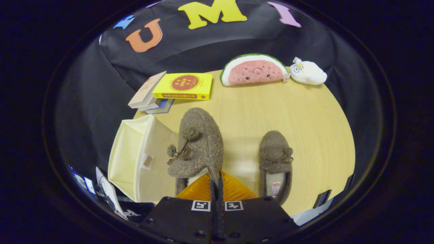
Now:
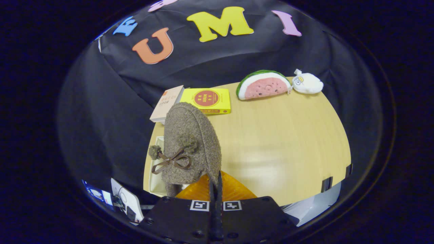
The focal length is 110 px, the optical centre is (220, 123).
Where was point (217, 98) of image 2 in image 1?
[197, 82]
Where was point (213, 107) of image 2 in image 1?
[189, 91]
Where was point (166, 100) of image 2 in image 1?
[146, 86]
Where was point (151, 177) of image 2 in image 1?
[112, 165]
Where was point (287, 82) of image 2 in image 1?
[283, 68]
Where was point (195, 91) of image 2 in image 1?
[175, 76]
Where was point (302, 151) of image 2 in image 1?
[298, 154]
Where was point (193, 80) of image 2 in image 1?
[179, 67]
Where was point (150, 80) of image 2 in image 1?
[139, 68]
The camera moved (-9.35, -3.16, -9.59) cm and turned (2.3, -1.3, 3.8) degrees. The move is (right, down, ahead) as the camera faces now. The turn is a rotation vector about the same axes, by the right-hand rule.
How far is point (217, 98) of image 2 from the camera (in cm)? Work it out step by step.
Match in image 1: (197, 82)
Lens distortion: too large to triangulate
Depth by eye ≈ 56.1 cm
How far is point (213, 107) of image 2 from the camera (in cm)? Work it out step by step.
Match in image 1: (189, 91)
Lens distortion: too large to triangulate
Depth by eye ≈ 52.2 cm
